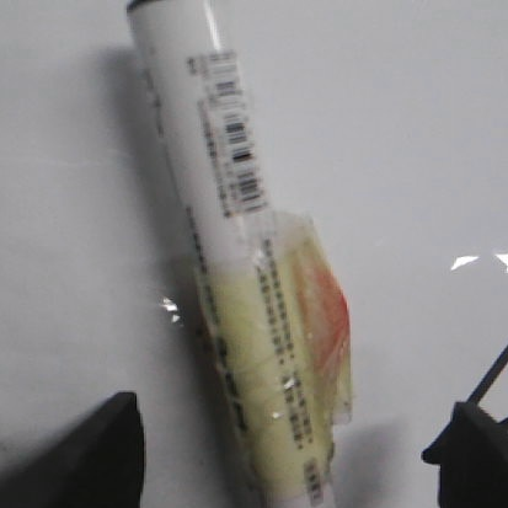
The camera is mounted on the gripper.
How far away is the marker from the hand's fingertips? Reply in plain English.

Around 31 mm, I'd say.

